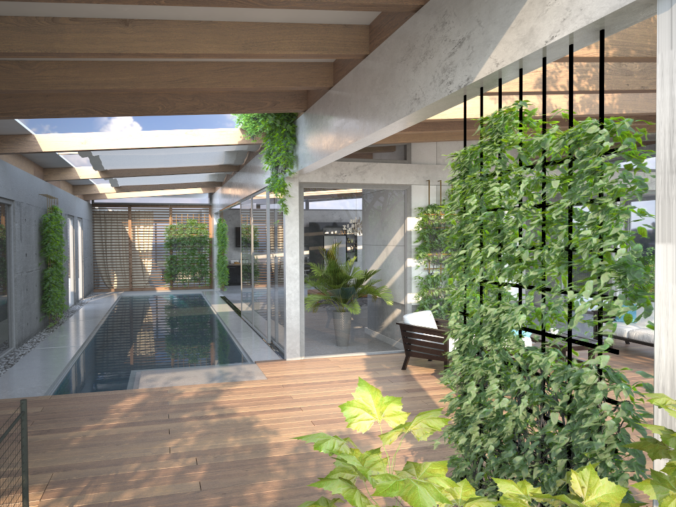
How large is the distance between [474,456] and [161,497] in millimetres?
2218

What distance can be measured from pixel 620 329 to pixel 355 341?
4156mm

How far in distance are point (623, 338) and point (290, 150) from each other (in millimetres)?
5865

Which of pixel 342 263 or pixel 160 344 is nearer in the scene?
pixel 342 263

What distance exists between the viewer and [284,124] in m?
7.70

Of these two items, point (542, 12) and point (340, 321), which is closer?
point (542, 12)

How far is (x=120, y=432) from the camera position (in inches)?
216

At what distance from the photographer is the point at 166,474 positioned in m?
4.51

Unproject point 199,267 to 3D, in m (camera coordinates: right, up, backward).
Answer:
(-5.04, -0.49, -21.33)

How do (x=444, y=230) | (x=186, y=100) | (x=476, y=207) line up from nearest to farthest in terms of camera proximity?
(x=476, y=207)
(x=444, y=230)
(x=186, y=100)

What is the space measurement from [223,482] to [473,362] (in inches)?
84.1

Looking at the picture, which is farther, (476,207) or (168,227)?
(168,227)

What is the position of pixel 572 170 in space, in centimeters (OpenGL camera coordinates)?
(109, 39, -273)

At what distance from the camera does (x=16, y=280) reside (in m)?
9.78

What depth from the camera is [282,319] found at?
945 centimetres

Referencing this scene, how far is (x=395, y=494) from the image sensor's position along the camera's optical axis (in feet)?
3.54

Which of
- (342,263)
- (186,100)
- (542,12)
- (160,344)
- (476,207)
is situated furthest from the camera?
(160,344)

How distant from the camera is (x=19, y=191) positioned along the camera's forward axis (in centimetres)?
1006

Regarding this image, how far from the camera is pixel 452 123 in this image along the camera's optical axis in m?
7.87

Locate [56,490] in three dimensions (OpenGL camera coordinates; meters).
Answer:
(-2.04, -1.71, -4.24)

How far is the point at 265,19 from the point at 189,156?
25.1 ft

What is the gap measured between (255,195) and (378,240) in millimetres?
3282

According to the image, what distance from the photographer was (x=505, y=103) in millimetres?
7111
